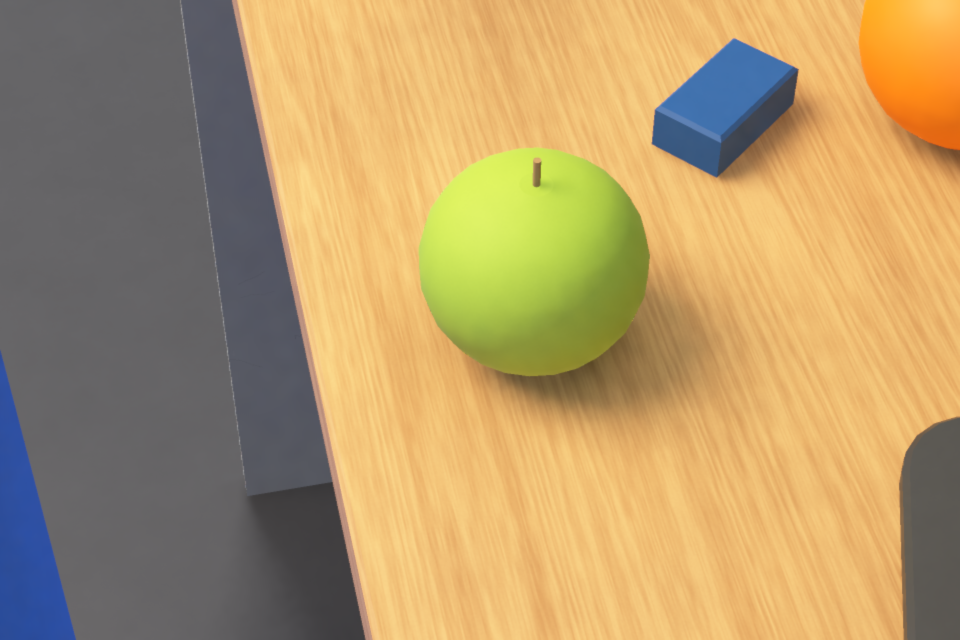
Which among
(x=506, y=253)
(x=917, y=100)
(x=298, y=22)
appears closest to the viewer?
(x=506, y=253)

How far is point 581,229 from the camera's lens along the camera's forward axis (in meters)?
0.604

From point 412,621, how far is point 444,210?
0.128 m

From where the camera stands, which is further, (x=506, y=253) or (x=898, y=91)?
(x=898, y=91)

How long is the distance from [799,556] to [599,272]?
0.105 metres

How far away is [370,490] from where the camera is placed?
0.617m

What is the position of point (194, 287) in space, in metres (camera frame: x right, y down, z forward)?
(-0.263, -0.030, 1.831)

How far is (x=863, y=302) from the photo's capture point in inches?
26.43

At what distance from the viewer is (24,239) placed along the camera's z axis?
6.143 ft

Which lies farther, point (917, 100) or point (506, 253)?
point (917, 100)

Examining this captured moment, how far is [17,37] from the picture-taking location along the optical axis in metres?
2.072

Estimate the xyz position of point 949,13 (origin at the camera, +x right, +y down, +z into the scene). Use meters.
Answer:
(0.158, -0.103, 0.671)

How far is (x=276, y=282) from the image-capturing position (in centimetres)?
149.1

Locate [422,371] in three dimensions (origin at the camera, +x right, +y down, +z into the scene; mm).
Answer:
(-19, 17, 650)

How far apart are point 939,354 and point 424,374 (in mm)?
170

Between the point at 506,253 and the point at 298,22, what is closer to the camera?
the point at 506,253

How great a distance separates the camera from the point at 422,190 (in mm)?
707

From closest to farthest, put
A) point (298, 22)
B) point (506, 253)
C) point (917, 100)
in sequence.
point (506, 253), point (917, 100), point (298, 22)

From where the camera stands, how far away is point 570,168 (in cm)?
61.9

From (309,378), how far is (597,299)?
0.987 meters

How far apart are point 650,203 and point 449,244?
4.59 inches

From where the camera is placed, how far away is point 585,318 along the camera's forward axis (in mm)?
608

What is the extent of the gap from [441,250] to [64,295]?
1.265 m
